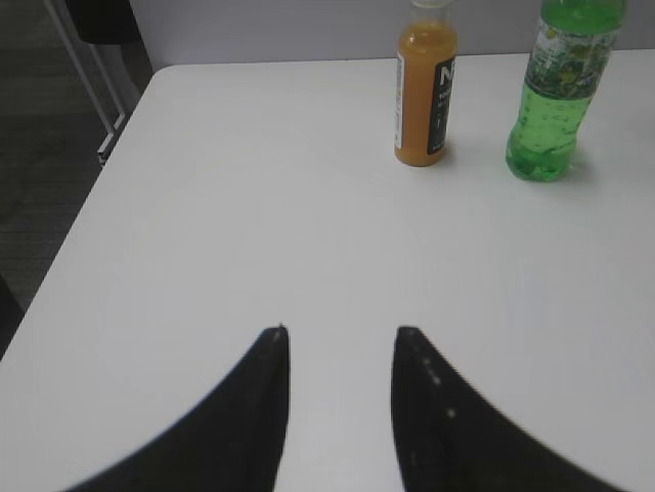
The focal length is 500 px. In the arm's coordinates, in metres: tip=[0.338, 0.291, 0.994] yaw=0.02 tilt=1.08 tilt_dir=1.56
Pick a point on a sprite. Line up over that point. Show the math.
Sprite: at (559, 97)
Spot straight below the gripper: below the image
Offset right in the image ≈ 0.187 m
Offset up in the image ≈ 0.296 m
Image right, in the arm's axes = (cos(yaw), sin(yaw)) = (cos(0.02), sin(0.02)) = (1.000, 0.020)
Image up, in the arm's axes = (-sin(yaw), cos(yaw)) = (-0.020, 1.000)
Move = offset right · image right + offset up · image up = 0.187 · (1.000, 0.020) + 0.296 · (-0.020, 1.000) = (0.181, 0.300) m
Target = tip + move = (0.338, 0.291) + (0.181, 0.300) = (0.519, 0.591) m
Length of the move = √(0.181² + 0.300²) = 0.350 m
Lined up already (within 0.02 m)? 0.350 ≥ 0.02, so no
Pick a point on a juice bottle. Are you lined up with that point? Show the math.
Juice bottle: at (425, 87)
Spot straight below the gripper: below the image
Offset right in the image ≈ 0.086 m
Offset up in the image ≈ 0.329 m
Image right, in the arm's axes = (cos(yaw), sin(yaw)) = (cos(0.02), sin(0.02)) = (1.000, 0.020)
Image up, in the arm's axes = (-sin(yaw), cos(yaw)) = (-0.020, 1.000)
Move = offset right · image right + offset up · image up = 0.086 · (1.000, 0.020) + 0.329 · (-0.020, 1.000) = (0.079, 0.331) m
Target = tip + move = (0.338, 0.291) + (0.079, 0.331) = (0.417, 0.622) m
Length of the move = √(0.079² + 0.331²) = 0.340 m
Lined up (within 0.02 m)? 0.340 ≥ 0.02, so no
